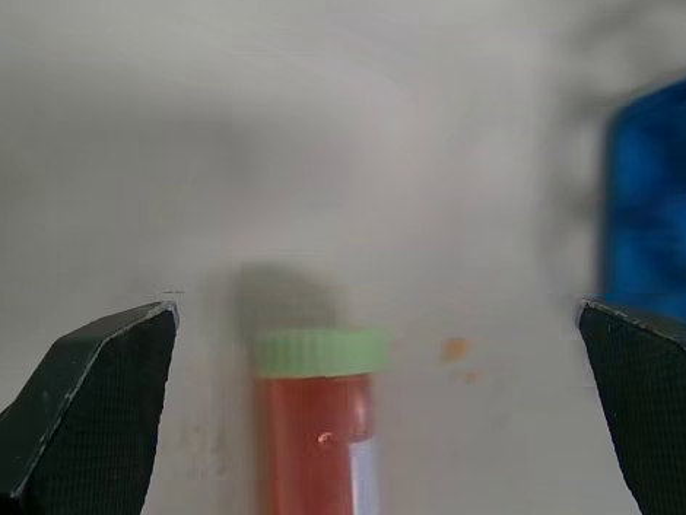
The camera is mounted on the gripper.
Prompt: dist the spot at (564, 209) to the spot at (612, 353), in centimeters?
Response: about 12.8 centimeters

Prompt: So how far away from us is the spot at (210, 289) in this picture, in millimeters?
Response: about 163 millimeters

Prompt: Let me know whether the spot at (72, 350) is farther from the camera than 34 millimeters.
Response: yes

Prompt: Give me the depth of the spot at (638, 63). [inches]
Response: about 8.9 inches

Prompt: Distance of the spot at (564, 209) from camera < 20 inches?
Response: yes

